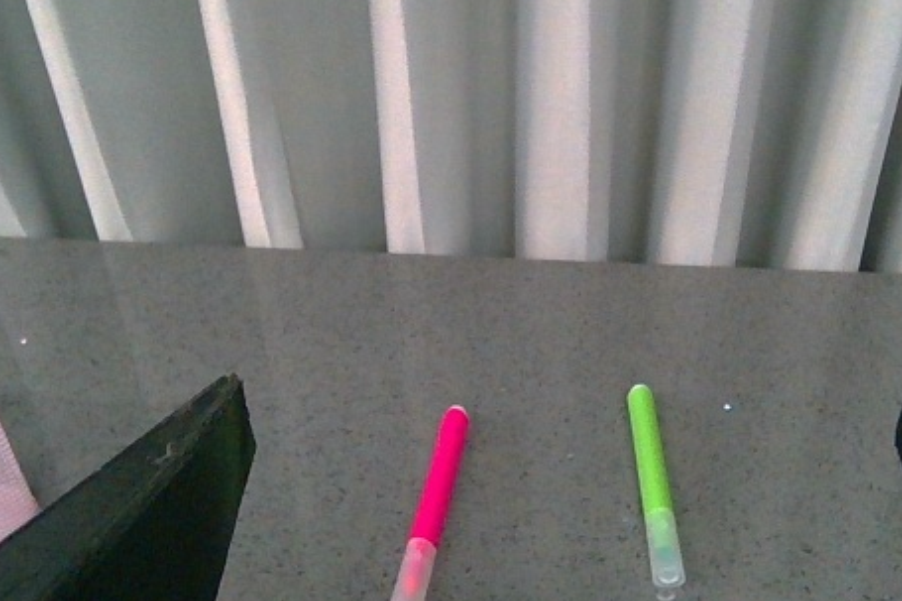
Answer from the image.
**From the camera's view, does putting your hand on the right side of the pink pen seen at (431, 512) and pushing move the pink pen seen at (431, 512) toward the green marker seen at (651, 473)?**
no

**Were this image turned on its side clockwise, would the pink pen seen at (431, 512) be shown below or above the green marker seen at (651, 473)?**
above

